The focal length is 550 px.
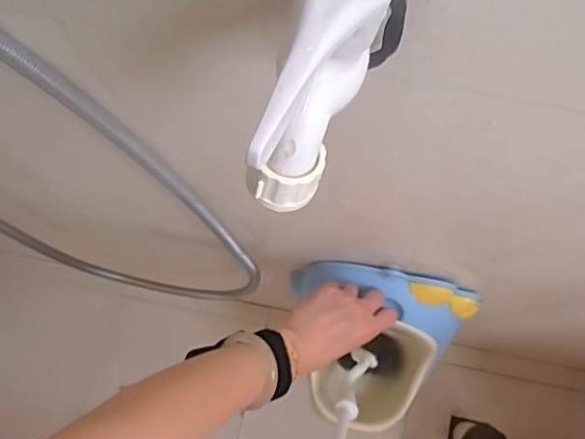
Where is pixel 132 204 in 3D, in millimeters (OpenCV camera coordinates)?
(-188, -20, 694)

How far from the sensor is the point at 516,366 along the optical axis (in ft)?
3.098

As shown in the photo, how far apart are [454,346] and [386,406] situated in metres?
0.298

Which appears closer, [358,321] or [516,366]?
[358,321]

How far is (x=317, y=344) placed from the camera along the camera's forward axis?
1.788 feet

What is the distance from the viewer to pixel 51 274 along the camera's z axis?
1.140m

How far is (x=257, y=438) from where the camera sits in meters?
1.021

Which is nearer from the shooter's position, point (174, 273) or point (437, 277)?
point (437, 277)

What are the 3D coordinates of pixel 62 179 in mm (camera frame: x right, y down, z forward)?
(-247, -46, 639)

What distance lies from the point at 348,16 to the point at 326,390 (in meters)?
0.709

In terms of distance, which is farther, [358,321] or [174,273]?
[174,273]

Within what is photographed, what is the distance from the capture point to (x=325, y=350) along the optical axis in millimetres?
544

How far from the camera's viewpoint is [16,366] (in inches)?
45.02

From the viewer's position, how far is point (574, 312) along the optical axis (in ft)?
1.892

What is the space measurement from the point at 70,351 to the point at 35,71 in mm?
899

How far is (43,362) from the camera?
113.6cm

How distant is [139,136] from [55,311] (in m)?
0.833

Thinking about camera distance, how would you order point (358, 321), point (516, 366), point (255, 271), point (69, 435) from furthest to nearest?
point (516, 366), point (255, 271), point (358, 321), point (69, 435)

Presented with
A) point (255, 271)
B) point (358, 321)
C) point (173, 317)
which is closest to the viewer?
point (358, 321)

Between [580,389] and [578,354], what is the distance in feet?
0.200

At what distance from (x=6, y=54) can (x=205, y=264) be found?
1.649ft

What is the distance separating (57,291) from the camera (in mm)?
1141

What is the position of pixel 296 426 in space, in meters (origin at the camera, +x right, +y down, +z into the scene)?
(0.015, 0.367, 1.024)
